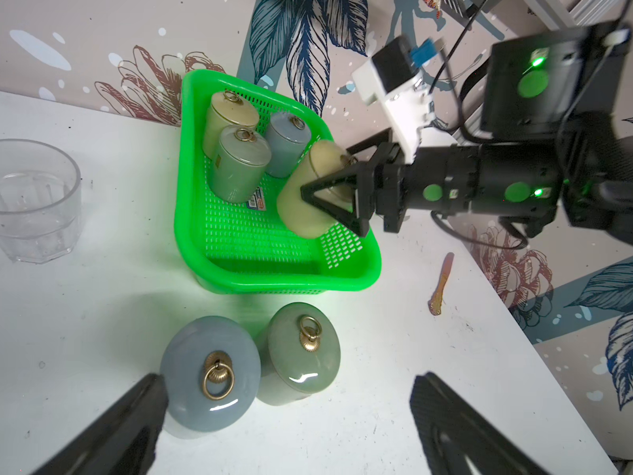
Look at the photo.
Towing the blue-grey glazed cylindrical canister at pixel [209, 361] and the sage-green glazed cylindrical canister at pixel [244, 154] away from the lens together, is the sage-green glazed cylindrical canister at pixel [244, 154] the trailing one?
Answer: no
If you stood beside the camera facing the same way as the lens, which side is the blue-grey glazed cylindrical canister at pixel [209, 361] on, left or right?
Answer: left
Towing the blue-grey glazed cylindrical canister at pixel [209, 361] and the sage-green glazed cylindrical canister at pixel [244, 154] away from the lens together, is the sage-green glazed cylindrical canister at pixel [244, 154] the trailing one?
Answer: no
Reading the picture as a north-up map, is the blue-grey glazed cylindrical canister at pixel [209, 361] further south than the sage-green glazed cylindrical canister at pixel [244, 154]?
Answer: yes
